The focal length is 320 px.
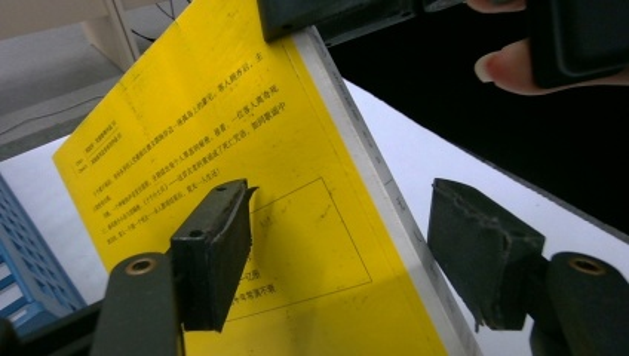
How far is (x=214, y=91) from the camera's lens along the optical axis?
0.306ft

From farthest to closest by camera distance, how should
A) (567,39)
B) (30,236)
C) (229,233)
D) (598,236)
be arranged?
(598,236) → (30,236) → (229,233) → (567,39)

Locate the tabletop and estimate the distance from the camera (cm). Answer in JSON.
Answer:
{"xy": [436, 159], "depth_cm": 35.5}

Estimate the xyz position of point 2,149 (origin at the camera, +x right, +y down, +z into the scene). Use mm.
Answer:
(-1189, -112, 1218)

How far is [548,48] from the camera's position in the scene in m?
0.07

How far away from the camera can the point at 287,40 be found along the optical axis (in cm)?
8.1

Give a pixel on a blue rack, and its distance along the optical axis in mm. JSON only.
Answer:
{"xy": [28, 273], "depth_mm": 169}

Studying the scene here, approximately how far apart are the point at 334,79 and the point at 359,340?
0.07 meters

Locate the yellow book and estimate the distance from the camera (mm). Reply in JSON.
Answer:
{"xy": [223, 126], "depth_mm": 93}

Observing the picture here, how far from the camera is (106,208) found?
14.7 centimetres

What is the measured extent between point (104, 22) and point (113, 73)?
242 mm

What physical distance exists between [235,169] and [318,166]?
27 mm

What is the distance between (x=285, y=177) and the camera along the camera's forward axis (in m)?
0.09

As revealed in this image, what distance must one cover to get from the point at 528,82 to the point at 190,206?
0.10 m

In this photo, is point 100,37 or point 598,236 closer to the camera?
point 598,236

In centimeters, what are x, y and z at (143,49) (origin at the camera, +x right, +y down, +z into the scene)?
(-92.9, -70.0, 173.6)

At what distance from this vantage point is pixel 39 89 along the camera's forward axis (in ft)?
4.86

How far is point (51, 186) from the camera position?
0.983ft

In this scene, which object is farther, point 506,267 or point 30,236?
point 30,236

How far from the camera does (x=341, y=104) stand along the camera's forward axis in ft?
0.26
